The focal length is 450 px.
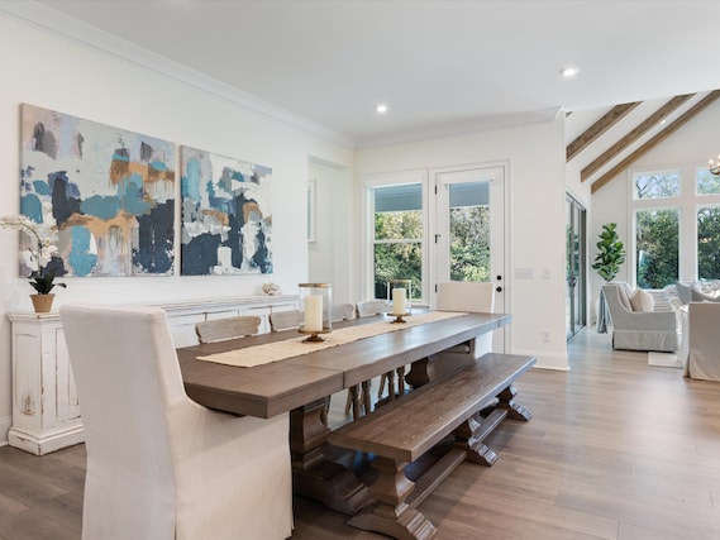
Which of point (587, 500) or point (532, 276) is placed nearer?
point (587, 500)

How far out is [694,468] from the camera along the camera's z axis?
7.93ft

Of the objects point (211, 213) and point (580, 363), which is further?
point (580, 363)

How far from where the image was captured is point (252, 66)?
386 cm

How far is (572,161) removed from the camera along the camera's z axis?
704 cm

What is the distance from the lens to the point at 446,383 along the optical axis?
2726 millimetres

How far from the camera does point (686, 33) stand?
3.25m

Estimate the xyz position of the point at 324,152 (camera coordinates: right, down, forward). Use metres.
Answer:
(-0.45, -1.49, 5.71)

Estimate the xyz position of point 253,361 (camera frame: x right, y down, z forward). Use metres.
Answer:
(-0.43, 0.37, 1.85)

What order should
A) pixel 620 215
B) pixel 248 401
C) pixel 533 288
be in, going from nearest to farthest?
1. pixel 248 401
2. pixel 533 288
3. pixel 620 215

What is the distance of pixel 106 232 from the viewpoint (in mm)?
3366

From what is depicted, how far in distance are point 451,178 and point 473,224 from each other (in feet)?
2.11

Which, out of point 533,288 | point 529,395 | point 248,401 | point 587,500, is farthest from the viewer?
point 533,288

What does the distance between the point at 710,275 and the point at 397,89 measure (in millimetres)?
7625

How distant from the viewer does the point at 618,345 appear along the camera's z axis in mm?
6163

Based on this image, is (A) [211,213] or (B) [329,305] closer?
(B) [329,305]

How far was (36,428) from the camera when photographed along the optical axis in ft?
9.06

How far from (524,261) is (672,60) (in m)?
2.32

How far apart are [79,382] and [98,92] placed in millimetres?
2575

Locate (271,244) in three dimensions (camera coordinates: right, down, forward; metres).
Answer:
(-0.94, -0.27, 4.82)

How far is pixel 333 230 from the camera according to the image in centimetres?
642

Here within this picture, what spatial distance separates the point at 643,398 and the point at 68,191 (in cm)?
475

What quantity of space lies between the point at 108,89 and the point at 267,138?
1.67 m
